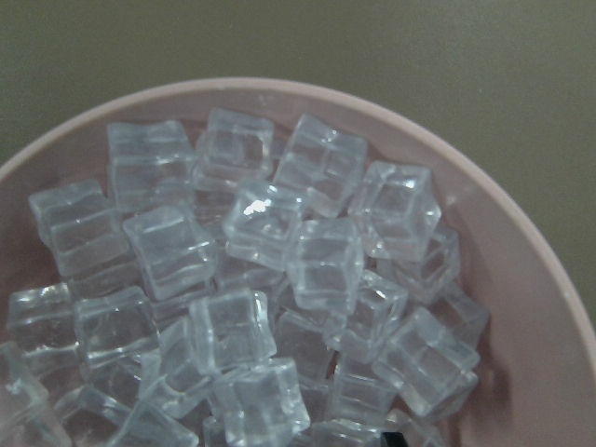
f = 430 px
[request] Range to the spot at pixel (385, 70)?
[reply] 225 mm.
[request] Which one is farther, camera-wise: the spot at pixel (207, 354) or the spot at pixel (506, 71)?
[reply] The spot at pixel (506, 71).
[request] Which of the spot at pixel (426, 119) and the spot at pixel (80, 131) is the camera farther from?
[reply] The spot at pixel (426, 119).
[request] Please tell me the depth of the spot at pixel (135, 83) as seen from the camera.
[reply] 237 mm.
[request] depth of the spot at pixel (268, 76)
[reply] 230 mm.
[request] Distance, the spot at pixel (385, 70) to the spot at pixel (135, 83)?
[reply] 135 mm.
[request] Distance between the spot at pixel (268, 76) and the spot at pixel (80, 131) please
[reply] 106 mm.
